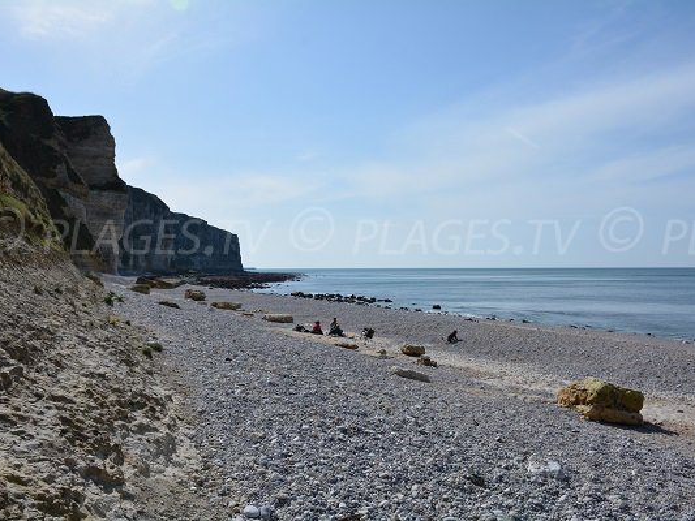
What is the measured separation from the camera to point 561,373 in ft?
101

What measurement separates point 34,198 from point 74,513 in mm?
24119

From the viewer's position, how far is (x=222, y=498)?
8.78m

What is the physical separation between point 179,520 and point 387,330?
40.7m

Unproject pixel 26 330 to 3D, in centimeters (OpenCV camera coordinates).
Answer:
(-625, 136, 1086)

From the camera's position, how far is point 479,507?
9335 millimetres

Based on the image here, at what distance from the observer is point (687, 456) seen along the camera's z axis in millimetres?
15308

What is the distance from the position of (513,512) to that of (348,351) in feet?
65.3

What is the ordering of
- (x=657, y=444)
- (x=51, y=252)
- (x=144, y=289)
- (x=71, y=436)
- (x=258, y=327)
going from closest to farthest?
(x=71, y=436)
(x=657, y=444)
(x=51, y=252)
(x=258, y=327)
(x=144, y=289)

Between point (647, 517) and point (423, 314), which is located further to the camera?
point (423, 314)

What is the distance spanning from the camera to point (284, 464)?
10.1m

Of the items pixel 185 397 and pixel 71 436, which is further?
pixel 185 397

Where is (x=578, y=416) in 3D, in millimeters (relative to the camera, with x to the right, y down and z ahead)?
(8053, 5439, 19360)

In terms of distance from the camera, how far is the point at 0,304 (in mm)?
11424

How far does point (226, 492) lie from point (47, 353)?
4.57 metres

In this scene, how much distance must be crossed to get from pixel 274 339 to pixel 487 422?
13.5m

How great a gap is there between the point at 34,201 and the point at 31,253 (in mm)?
10901

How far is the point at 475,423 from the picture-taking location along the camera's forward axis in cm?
1482

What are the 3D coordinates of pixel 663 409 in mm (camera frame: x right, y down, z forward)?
(12855, 6086, 22593)

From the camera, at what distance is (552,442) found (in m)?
14.3

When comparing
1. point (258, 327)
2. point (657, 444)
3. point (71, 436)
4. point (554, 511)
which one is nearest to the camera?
point (71, 436)

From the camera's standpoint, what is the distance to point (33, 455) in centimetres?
718

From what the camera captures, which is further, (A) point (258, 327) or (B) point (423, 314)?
(B) point (423, 314)
